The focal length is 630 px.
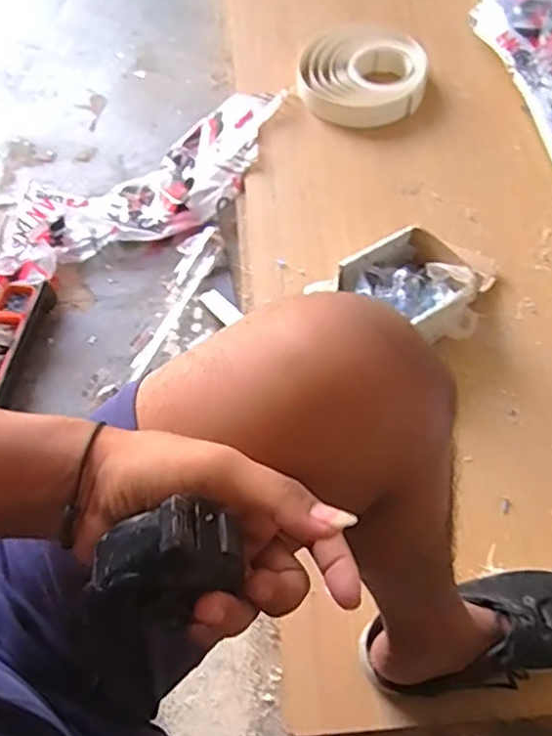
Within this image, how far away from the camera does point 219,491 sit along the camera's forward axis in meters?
0.262

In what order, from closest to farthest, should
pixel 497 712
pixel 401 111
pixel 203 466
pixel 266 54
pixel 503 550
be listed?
pixel 203 466 → pixel 497 712 → pixel 503 550 → pixel 401 111 → pixel 266 54

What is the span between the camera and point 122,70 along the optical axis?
1.293 meters

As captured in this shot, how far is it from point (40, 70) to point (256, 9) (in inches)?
17.93

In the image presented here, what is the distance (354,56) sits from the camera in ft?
3.669

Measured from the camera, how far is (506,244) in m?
0.941

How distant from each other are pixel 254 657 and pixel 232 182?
2.354 feet

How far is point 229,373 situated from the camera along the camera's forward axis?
0.329 meters

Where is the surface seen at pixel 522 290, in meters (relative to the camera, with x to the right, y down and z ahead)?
(0.347, -0.109, 0.892)

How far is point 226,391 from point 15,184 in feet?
3.231

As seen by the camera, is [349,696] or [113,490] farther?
[349,696]

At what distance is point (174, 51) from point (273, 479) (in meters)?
1.278

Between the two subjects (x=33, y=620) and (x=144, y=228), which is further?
(x=144, y=228)

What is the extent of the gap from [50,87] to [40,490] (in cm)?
122.5

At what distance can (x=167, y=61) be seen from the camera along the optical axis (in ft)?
4.268

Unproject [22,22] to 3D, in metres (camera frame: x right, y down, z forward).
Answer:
(-0.540, -0.735, 1.359)

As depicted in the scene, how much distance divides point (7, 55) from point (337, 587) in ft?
4.532

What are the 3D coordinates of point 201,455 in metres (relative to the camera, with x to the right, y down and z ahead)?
(-0.031, 0.037, 0.265)

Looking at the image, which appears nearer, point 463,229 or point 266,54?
point 463,229

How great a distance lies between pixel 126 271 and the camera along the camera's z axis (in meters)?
1.035

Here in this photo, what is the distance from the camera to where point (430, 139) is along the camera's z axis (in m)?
1.056

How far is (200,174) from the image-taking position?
1.059m

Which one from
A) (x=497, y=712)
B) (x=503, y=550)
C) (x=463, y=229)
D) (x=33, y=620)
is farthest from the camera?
(x=463, y=229)
